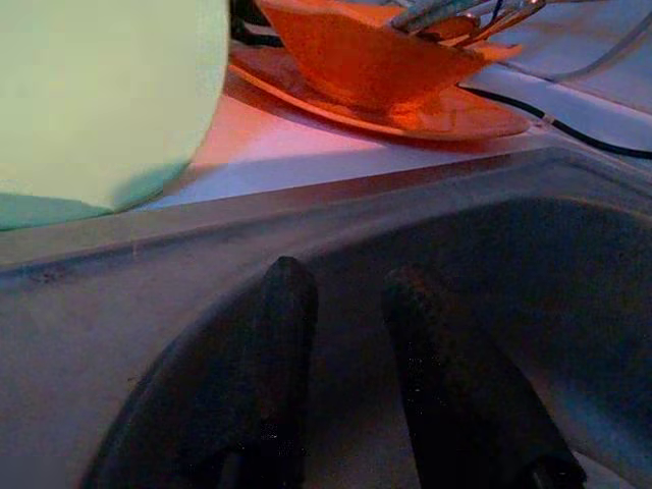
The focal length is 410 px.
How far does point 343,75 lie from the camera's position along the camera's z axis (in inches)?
10.41

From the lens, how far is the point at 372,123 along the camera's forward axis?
25.1cm

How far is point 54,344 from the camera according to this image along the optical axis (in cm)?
9.5

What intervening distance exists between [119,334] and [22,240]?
48 millimetres

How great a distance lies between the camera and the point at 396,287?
3.62 inches

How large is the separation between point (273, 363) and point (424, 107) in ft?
0.96

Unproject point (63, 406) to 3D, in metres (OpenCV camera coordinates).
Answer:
(-0.054, 0.034, 0.085)

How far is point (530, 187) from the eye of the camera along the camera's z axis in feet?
0.85

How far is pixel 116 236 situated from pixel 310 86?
0.21 metres

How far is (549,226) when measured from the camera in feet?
0.87

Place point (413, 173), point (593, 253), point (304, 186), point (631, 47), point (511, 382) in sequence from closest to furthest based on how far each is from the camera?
point (511, 382), point (304, 186), point (413, 173), point (593, 253), point (631, 47)

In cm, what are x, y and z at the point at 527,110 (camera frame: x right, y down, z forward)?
(19.2, -12.4, 38.1)

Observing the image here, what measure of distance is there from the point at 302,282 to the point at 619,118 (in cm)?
39.5

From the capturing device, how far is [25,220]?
4.93 inches

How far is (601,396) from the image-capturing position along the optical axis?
310 mm

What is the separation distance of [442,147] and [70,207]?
22.7 cm

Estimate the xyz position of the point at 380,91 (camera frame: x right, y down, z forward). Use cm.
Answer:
(3.8, -10.1, 27.2)

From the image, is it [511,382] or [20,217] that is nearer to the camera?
[511,382]

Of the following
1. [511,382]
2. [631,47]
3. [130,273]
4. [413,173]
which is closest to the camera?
[511,382]

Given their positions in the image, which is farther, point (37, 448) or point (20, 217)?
point (20, 217)

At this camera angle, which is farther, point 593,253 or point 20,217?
point 593,253

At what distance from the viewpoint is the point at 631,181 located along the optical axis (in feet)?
0.97

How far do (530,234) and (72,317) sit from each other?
0.25m
